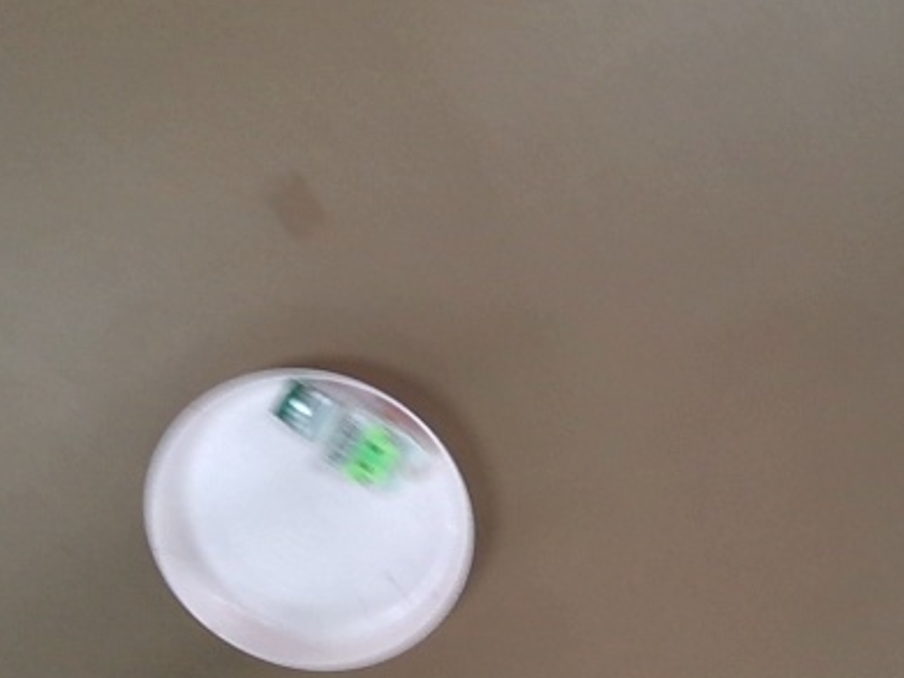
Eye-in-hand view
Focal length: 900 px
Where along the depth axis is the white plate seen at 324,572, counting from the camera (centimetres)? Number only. 54.2
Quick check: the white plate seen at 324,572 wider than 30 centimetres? no
